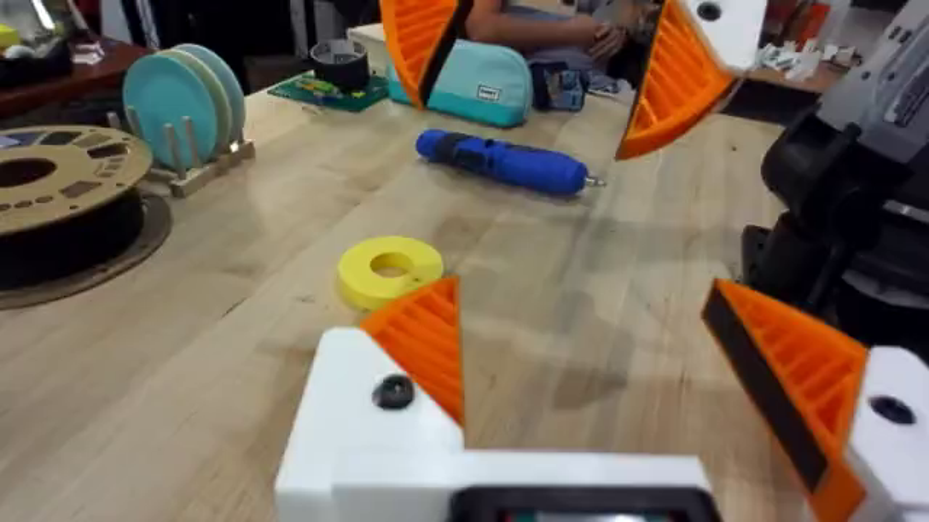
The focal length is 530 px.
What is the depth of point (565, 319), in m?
0.432
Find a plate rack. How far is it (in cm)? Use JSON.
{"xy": [195, 180], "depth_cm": 56.1}
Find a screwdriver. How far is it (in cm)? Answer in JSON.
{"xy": [500, 160], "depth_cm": 60.2}
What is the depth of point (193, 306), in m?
0.417
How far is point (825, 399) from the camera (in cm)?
15.9
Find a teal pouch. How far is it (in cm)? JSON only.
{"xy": [486, 80], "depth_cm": 75.0}
